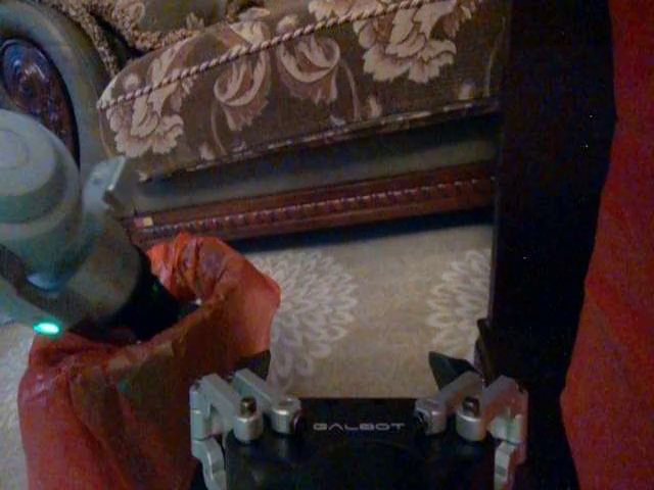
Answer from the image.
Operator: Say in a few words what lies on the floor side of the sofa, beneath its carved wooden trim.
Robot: a beige carpet with pale flower patterns
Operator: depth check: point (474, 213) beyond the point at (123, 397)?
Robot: Yes.
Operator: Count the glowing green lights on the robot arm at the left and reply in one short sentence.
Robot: There is one glowing green light.
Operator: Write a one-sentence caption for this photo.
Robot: A robot's gripper and arm reach toward a patterned sofa beside a red-orange, bag-like object.
